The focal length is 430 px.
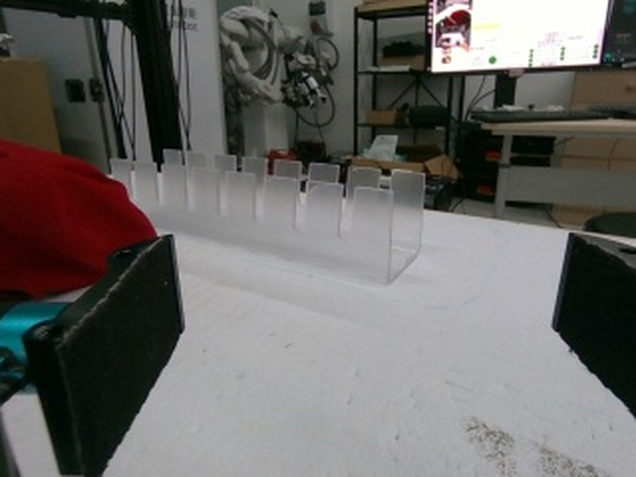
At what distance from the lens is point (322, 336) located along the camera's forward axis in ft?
0.79

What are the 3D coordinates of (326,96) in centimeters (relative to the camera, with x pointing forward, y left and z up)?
(338.8, -7.1, 111.7)

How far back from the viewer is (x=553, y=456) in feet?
0.53

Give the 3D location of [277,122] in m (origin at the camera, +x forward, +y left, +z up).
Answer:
(3.273, 0.308, 0.881)

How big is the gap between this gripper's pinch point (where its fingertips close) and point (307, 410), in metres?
0.10

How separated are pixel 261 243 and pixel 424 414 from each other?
0.668ft

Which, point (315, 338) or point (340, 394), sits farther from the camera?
point (315, 338)

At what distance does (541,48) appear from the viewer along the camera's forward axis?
4.956 ft

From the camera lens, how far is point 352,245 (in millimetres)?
304

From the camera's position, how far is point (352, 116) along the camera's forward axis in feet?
11.30

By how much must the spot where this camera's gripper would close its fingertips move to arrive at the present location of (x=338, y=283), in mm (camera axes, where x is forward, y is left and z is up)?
(192, -5, -25)

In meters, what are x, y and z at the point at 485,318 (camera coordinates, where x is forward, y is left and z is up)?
(0.254, -0.099, -0.047)

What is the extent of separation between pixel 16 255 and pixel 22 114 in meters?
1.87

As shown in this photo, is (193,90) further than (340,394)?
Yes

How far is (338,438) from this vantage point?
0.566 feet

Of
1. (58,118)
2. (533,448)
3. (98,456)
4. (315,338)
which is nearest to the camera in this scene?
(98,456)

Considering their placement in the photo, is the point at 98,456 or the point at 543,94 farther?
the point at 543,94

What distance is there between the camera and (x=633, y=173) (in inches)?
64.02

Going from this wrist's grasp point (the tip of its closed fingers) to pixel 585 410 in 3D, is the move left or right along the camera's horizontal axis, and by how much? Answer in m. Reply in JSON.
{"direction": "right", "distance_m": 0.104}

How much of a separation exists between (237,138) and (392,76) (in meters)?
1.26

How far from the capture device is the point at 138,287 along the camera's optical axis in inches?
3.21

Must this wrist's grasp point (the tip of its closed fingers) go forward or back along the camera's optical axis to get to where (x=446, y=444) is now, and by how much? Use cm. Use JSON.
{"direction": "forward", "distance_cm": 5.5}

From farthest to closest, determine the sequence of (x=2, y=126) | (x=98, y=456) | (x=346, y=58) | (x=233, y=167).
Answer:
1. (x=346, y=58)
2. (x=2, y=126)
3. (x=233, y=167)
4. (x=98, y=456)

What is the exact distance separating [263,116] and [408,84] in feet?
3.64

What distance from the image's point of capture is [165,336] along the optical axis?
0.09 meters

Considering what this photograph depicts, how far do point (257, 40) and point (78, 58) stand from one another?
126.2 centimetres

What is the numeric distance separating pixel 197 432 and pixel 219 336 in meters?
0.07
